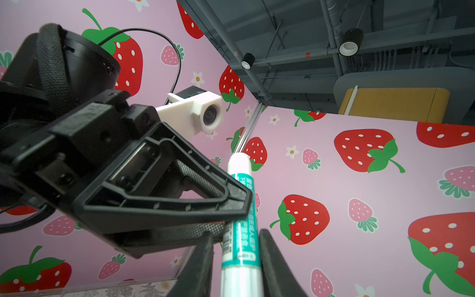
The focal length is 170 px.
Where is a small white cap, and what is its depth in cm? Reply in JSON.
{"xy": [240, 161], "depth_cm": 11.5}
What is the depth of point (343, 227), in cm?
51.8
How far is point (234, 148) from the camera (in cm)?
87.8
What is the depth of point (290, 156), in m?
0.720
